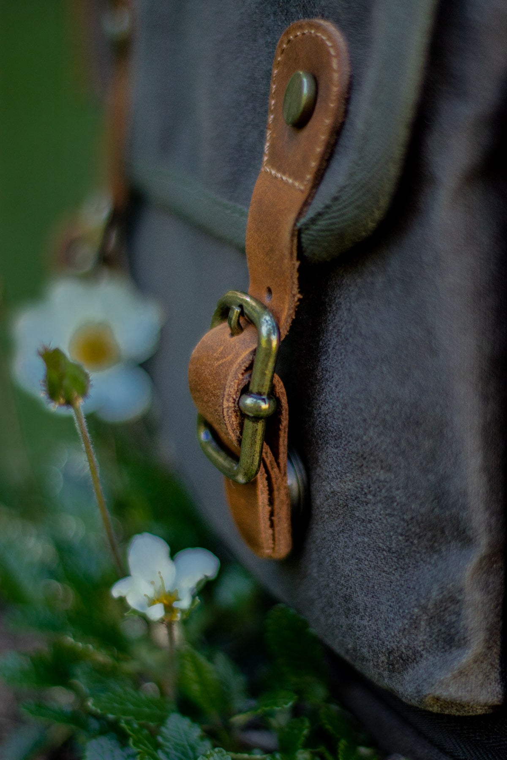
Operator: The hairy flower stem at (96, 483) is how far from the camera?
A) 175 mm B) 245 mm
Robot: A
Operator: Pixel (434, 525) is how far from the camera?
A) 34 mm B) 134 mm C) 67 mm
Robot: B
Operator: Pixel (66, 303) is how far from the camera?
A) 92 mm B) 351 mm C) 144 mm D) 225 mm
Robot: D
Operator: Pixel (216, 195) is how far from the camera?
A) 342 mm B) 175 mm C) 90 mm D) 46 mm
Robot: B
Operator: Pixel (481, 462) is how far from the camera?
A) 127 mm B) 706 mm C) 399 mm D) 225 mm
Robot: A
